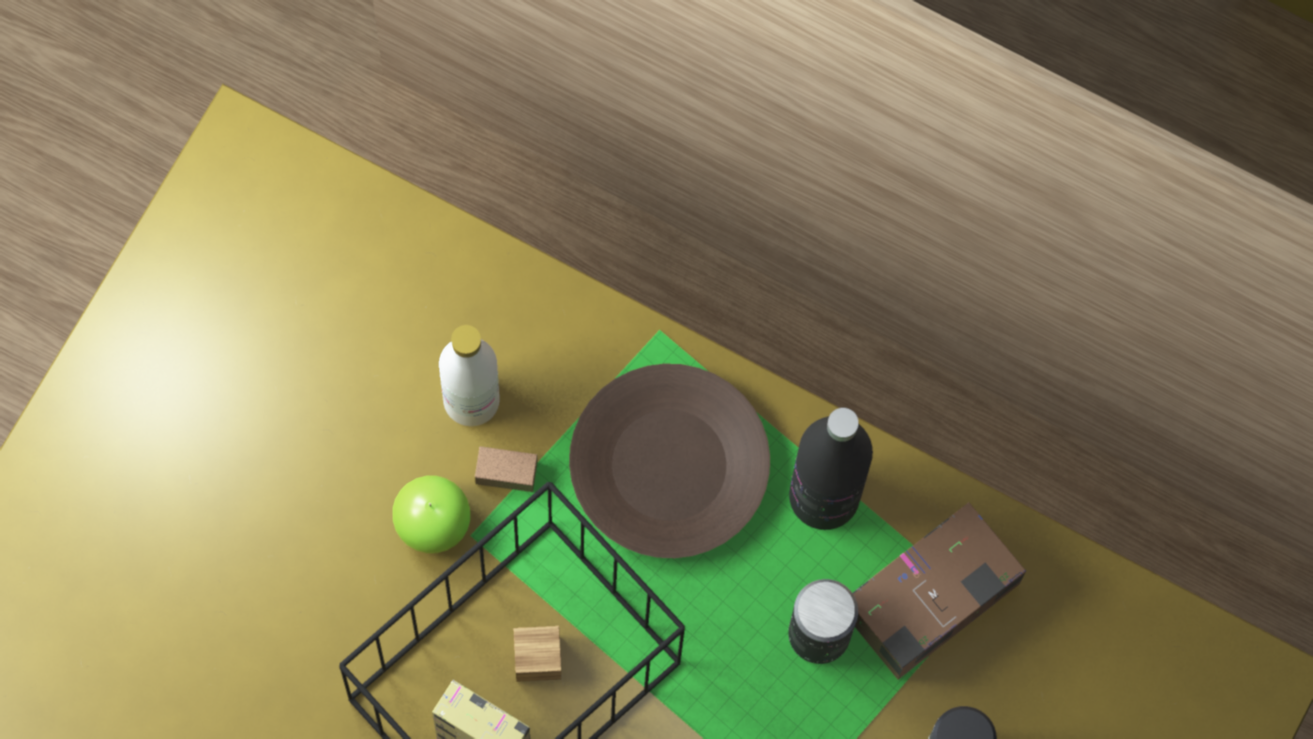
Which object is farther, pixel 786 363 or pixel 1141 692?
pixel 786 363

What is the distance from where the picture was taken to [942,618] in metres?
4.152

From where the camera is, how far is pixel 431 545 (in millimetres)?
4175

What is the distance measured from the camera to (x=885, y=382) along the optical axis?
5.047 metres

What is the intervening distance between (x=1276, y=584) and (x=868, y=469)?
1078mm

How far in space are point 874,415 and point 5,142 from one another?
3.822ft

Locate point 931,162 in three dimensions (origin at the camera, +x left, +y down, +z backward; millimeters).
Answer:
(-303, -228, -4400)

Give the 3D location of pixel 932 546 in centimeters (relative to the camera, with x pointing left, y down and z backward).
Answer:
(-28.9, 18.5, -417.3)

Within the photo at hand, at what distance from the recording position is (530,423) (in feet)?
14.006

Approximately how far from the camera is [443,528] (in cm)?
416.6

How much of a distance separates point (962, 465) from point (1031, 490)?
91 millimetres

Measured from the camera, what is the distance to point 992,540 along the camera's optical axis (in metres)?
4.176

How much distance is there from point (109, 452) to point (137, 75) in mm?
1006

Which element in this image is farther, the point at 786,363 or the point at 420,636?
the point at 786,363

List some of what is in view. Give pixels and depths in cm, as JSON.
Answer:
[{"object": "plate", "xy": [669, 460], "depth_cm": 425.5}, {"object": "box", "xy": [935, 590], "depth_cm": 416.0}]

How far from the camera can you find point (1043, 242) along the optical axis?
444.9 centimetres

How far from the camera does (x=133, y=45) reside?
5.149 metres
